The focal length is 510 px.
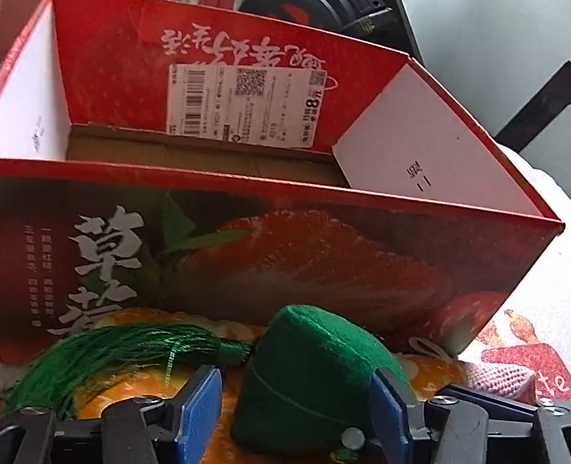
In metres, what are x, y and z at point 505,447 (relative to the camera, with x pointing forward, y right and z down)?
(0.088, 0.044, 0.043)

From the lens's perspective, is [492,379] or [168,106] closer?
[492,379]

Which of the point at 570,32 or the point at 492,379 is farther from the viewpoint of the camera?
the point at 570,32

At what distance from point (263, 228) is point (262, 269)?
2.4 cm

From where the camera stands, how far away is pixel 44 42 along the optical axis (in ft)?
0.967

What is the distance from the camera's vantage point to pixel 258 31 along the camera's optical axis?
37.5cm

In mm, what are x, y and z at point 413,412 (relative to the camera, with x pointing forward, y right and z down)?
(107, 29, 41)

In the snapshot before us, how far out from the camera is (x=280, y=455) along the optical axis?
0.522 ft

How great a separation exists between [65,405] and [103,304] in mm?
63

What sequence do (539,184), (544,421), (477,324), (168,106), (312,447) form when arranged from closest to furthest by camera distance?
(544,421) → (312,447) → (477,324) → (168,106) → (539,184)

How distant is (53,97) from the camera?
0.323 m

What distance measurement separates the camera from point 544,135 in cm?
113.4

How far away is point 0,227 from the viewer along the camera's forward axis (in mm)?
174

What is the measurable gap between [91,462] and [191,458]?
2.2 centimetres

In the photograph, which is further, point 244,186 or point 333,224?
point 333,224

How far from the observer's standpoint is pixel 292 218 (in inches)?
8.22

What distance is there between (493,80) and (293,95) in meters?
0.971

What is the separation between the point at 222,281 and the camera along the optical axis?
224 mm

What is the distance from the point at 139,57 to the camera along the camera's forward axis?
1.192 ft

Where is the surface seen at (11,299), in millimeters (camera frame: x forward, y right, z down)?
(201, -122, 29)

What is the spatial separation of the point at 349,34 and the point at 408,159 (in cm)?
80.4

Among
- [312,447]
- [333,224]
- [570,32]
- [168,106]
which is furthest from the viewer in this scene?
[570,32]

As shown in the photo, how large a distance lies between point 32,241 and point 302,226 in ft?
0.365
